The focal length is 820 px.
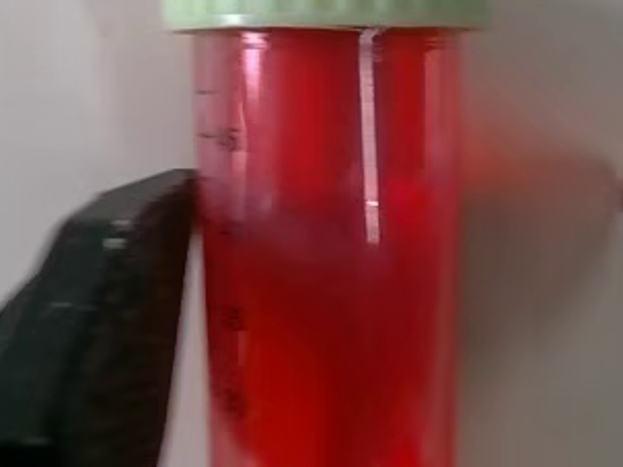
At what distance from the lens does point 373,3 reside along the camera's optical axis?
0.258 feet

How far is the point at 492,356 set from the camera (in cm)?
10.7

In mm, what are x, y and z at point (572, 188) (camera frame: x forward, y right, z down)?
(105, 34, -6)

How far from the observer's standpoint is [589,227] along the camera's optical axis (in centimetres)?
10.5

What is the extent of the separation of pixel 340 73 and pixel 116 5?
0.038 metres

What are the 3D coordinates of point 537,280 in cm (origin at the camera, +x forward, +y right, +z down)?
(10.6, 2.9, 0.6)

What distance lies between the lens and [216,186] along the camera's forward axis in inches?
3.67

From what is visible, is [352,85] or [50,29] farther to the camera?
[50,29]

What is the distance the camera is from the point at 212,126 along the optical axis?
0.304 feet

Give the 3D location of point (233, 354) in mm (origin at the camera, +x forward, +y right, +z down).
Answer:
(95, -9, 14)

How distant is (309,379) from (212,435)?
0.018 metres

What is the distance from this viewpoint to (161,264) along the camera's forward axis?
9.1 cm

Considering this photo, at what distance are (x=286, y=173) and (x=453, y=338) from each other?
3.1cm

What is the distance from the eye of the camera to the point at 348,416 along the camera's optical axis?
0.092 metres

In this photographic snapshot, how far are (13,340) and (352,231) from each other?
0.036 m

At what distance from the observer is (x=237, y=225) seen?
0.092 m

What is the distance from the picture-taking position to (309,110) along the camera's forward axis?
0.279 ft

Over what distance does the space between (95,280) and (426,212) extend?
0.036 meters
